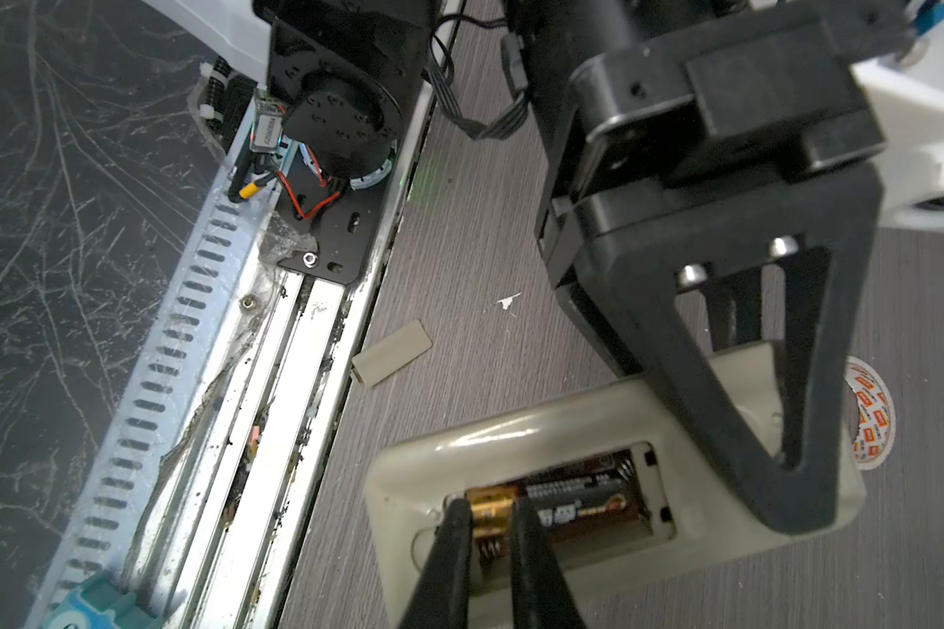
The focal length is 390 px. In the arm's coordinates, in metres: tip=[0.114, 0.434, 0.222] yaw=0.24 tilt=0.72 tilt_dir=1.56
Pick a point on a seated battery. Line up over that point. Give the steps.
Seated battery: at (584, 505)
Where the gripper would land: (481, 507)
Offset right in the image ≈ 0.028 m
Offset up in the image ≈ -0.001 m
Image right, in the arm's axes = (cos(yaw), sin(yaw)) = (cos(0.24), sin(0.24)) = (0.971, 0.238)
Image up, in the arm's axes = (-sin(yaw), cos(yaw)) = (-0.238, 0.971)
Move = offset right × image right + offset up × image up = 0.028 × (0.971, 0.238) + (-0.001) × (-0.238, 0.971) = (0.027, 0.006) m
Goal = tip + move = (0.114, 0.434) + (0.027, 0.006) = (0.141, 0.440) m
Distance to move = √(0.027² + 0.006²) = 0.028 m
Lined up to begin with (within 0.02 m)? 0.028 ≥ 0.02, so no
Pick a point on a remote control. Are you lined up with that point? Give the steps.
Remote control: at (535, 429)
Where the gripper would land: (481, 507)
Offset right in the image ≈ 0.014 m
Offset up in the image ≈ 0.018 m
Image right, in the arm's axes = (cos(yaw), sin(yaw)) = (cos(0.24), sin(0.24)) = (0.971, 0.238)
Image up, in the arm's axes = (-sin(yaw), cos(yaw)) = (-0.238, 0.971)
Move = offset right × image right + offset up × image up = 0.014 × (0.971, 0.238) + 0.018 × (-0.238, 0.971) = (0.009, 0.021) m
Goal = tip + move = (0.114, 0.434) + (0.009, 0.021) = (0.123, 0.455) m
Distance to move = √(0.009² + 0.021²) = 0.023 m
Lined up (within 0.02 m)? 0.023 ≥ 0.02, so no
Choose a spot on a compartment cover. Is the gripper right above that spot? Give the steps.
Compartment cover: at (392, 350)
Where the gripper would land: (481, 507)
Offset right in the image ≈ -0.029 m
Offset up in the image ≈ 0.057 m
Image right, in the arm's axes = (cos(yaw), sin(yaw)) = (cos(0.24), sin(0.24)) = (0.971, 0.238)
Image up, in the arm's axes = (-sin(yaw), cos(yaw)) = (-0.238, 0.971)
Move = offset right × image right + offset up × image up = -0.029 × (0.971, 0.238) + 0.057 × (-0.238, 0.971) = (-0.042, 0.048) m
Goal = tip + move = (0.114, 0.434) + (-0.042, 0.048) = (0.072, 0.482) m
Distance to move = √((-0.042)² + 0.048²) = 0.064 m
Lined up (within 0.02 m)? 0.064 ≥ 0.02, so no
